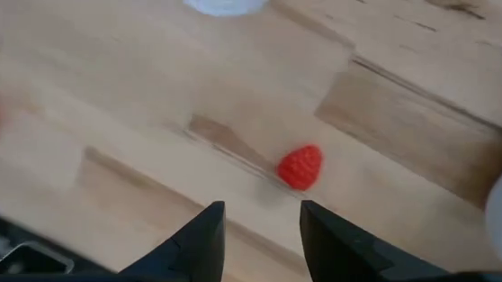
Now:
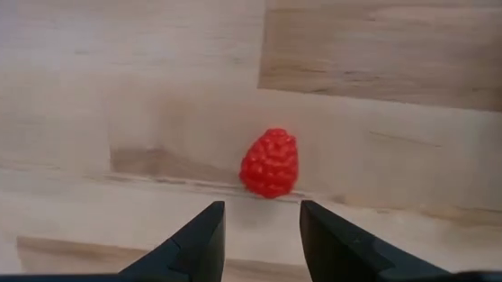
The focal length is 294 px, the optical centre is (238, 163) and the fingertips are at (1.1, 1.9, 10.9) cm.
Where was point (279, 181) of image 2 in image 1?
[304, 180]
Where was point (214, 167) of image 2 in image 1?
[256, 153]
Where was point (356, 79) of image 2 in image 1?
[375, 136]
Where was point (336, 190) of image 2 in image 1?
[334, 200]
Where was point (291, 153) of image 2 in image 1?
[318, 165]
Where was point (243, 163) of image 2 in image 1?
[284, 159]
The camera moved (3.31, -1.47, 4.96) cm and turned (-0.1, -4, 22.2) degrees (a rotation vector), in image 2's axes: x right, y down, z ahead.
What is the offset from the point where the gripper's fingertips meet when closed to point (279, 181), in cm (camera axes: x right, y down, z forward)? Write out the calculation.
Same point in image 1: (304, 180)
Lens distortion: small
Corrected for the turn = (304, 180) rotated by (0.1, 4, -22.2) degrees = (327, 149)
Disparity in x = 327 - 279 = 48 px
Pixels from centre = 327 - 238 = 89 px
Depth = (focal length * move right - pixels from centre * move ahead) / disparity = (294 * 3.31 - 89 * 4.96) / 48 = (973.14 - 441.44) / 48 = 531.7 / 48 = 11.1 cm
Right of the camera = (x - centre x) * depth / focal length = (279 - 238) * 11.1 / 294 = 1.5 cm
Down from the camera = (y - centre y) * depth / focal length = (181 - 163) * 11.1 / 294 = 0.7 cm
From the fingertips = (right, down, depth) - fingertips = (1.5, 0.7, 11.1) - (1.1, 1.9, 10.9) = (0.4, -1.2, 0.2) cm
Is that point where the fingertips would close? maybe
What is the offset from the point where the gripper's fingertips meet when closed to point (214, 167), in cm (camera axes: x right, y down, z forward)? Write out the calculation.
Same point in image 1: (256, 153)
Lens distortion: small
Corrected for the turn = (256, 153) rotated by (0.1, 4, -22.2) degrees = (271, 142)
Disparity in x = 271 - 214 = 57 px
Pixels from centre = 271 - 238 = 33 px
Depth = (focal length * move right - pixels from centre * move ahead) / disparity = (294 * 3.31 - 33 * 4.96) / 57 = (973.14 - 163.68) / 57 = 809.46 / 57 = 14.2 cm
Right of the camera = (x - centre x) * depth / focal length = (214 - 238) * 14.2 / 294 = -1.2 cm
Down from the camera = (y - centre y) * depth / focal length = (167 - 163) * 14.2 / 294 = 0.2 cm
From the fingertips = (right, down, depth) - fingertips = (-1.2, 0.2, 14.2) - (1.1, 1.9, 10.9) = (-2.3, -1.7, 3.3) cm
Is that point where the fingertips would close? no
